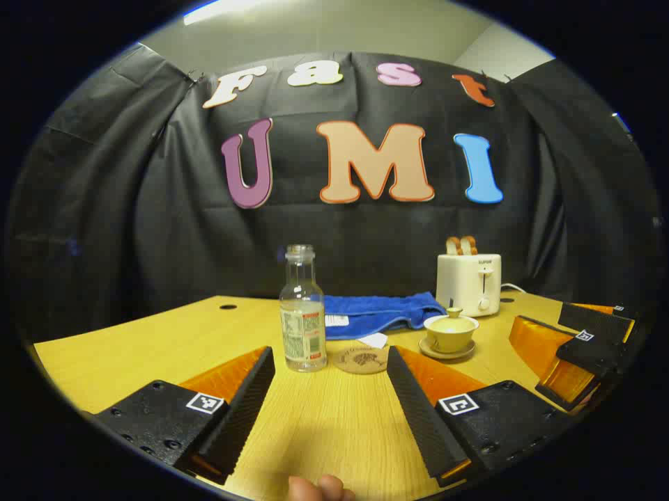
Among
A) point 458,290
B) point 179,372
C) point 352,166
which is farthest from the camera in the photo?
point 352,166

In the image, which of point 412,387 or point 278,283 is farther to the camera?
point 278,283

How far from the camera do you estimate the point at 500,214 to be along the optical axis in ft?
1.99

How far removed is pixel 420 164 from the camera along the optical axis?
0.63 meters

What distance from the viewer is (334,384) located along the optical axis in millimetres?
259

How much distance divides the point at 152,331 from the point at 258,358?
0.50 meters

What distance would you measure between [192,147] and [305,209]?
0.59 meters

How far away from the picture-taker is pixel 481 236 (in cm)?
60.7

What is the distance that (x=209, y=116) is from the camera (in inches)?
27.04

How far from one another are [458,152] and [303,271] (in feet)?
2.41

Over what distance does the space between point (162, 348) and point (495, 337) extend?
2.177ft

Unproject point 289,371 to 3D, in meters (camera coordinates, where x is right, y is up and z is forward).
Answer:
(-0.069, -0.211, 0.290)

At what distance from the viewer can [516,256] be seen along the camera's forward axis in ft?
1.93

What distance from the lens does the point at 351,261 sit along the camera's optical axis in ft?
2.14

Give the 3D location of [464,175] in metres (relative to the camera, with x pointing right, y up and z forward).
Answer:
(0.443, 0.293, 0.629)

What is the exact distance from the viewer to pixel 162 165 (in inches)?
25.20

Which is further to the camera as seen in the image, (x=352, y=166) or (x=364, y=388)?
(x=352, y=166)

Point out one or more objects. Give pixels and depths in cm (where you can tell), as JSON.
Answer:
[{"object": "round coaster", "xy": [362, 360]}, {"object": "toaster", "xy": [470, 282], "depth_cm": 43.0}, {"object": "teacup", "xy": [451, 332]}, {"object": "water bottle", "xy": [302, 311]}, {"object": "blue towel", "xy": [378, 312], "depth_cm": 49.6}]
